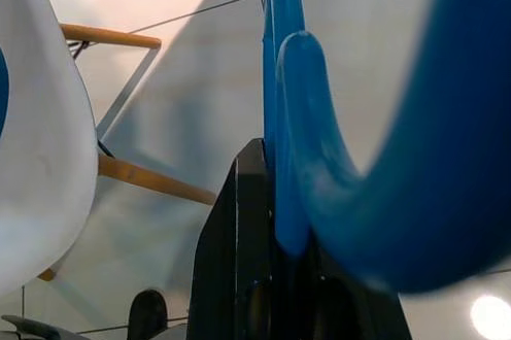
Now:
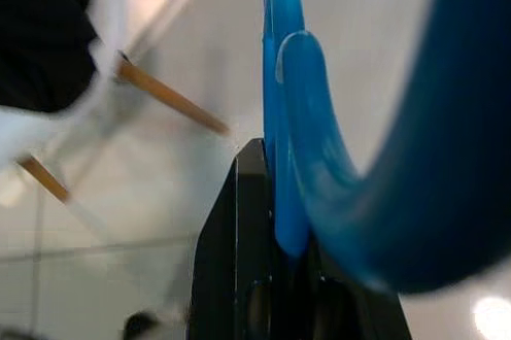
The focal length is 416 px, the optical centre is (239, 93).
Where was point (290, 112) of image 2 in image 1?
on the gripper
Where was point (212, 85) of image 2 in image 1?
[197, 149]
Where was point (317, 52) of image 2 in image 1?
on the gripper
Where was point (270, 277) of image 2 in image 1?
on the gripper
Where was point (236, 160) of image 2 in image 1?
on the gripper
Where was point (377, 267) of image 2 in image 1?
on the gripper
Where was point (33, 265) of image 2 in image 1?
out of view
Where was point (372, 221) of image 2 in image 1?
on the gripper
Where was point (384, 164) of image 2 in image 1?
on the gripper
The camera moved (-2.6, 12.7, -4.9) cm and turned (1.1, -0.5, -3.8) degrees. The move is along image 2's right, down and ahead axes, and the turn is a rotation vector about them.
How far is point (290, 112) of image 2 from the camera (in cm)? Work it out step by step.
Match in image 1: it moves with the camera, so can't triangulate
Estimated depth: about 7.2 cm
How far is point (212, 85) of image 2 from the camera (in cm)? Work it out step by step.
Match in image 1: (197, 149)
Lens distortion: small
With the camera's turn undone = (197, 149) rotated by (-1.1, 0.5, 3.8) degrees = (197, 154)
Disparity in y = 154 - 85 = 69 px
Pixels from centre = 154 - 93 = 61 px
Depth = (focal length * move down - pixels from centre * move ahead) / disparity = (416 * 12.7 - 61 * (-4.9)) / 69 = (5283.2 - (-298.9)) / 69 = 5582.1 / 69 = 80.9 cm
